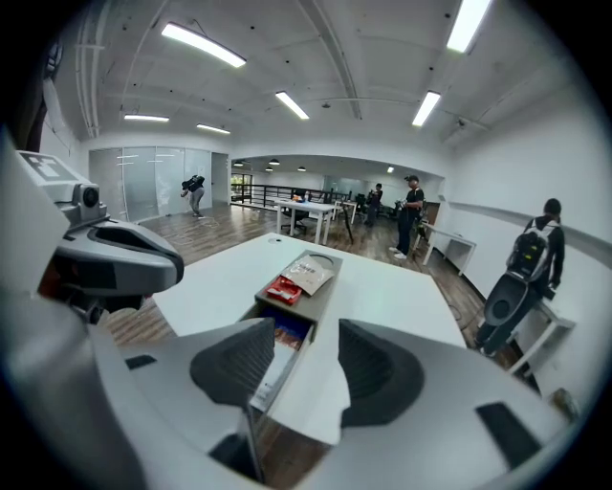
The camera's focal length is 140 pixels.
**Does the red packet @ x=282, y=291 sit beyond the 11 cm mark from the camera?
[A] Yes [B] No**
[A]

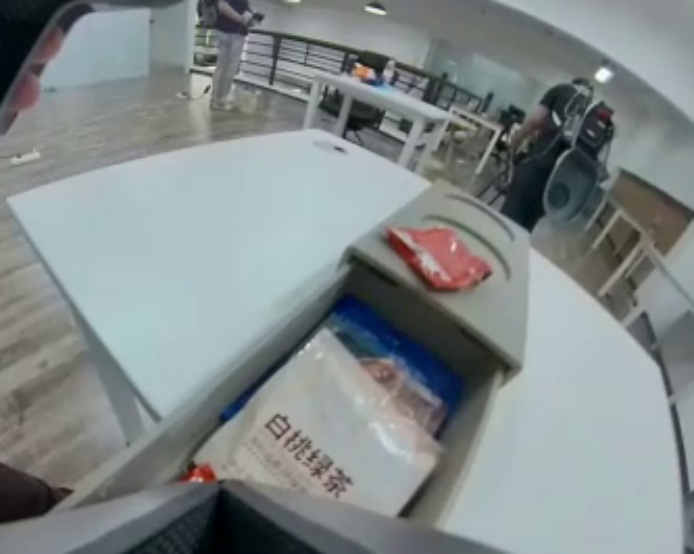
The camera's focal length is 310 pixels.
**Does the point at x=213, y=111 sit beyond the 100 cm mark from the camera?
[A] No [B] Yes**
[B]

